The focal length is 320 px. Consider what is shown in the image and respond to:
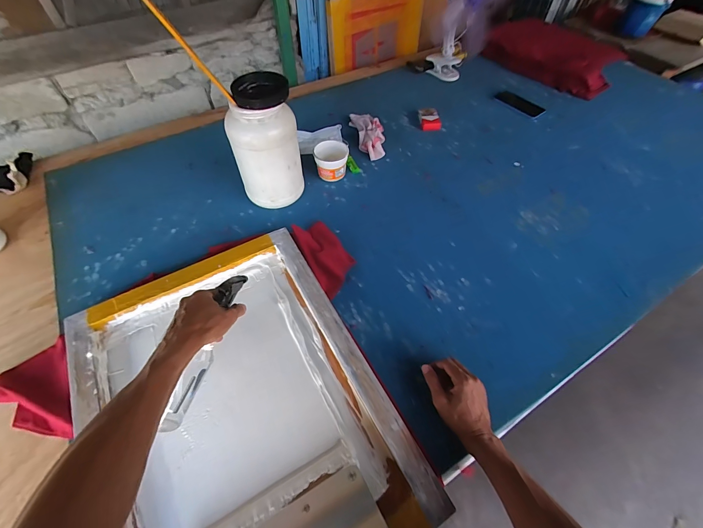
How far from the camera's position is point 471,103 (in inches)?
44.95

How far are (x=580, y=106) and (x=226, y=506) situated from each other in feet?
4.796

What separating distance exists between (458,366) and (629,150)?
36.83 inches

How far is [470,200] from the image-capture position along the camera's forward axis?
0.859 m

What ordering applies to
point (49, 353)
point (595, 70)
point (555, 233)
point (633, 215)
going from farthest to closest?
point (595, 70), point (633, 215), point (555, 233), point (49, 353)

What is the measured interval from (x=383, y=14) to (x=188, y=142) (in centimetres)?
89.8

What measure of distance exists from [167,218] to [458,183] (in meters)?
0.784

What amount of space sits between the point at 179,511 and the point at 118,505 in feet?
0.833

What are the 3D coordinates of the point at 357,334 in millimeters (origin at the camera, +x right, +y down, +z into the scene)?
(12, 139, 628)

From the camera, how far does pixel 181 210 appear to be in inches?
32.40

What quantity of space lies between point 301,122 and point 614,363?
5.813 ft

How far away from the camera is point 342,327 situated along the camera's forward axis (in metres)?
0.602

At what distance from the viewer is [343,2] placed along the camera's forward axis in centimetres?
115.4

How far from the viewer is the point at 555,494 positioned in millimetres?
1314

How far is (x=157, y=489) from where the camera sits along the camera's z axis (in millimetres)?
483

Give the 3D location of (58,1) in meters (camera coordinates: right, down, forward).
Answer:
(-0.811, -0.726, 0.879)

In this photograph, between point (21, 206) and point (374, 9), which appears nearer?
point (21, 206)

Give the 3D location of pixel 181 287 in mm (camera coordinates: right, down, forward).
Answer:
(-355, 48, 662)

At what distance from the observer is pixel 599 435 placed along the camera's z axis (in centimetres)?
141.4

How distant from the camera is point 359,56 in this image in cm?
131.1

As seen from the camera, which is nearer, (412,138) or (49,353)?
(49,353)

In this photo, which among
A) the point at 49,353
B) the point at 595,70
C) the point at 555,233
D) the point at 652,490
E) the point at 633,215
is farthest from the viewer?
the point at 652,490

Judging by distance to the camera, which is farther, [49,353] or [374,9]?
[374,9]
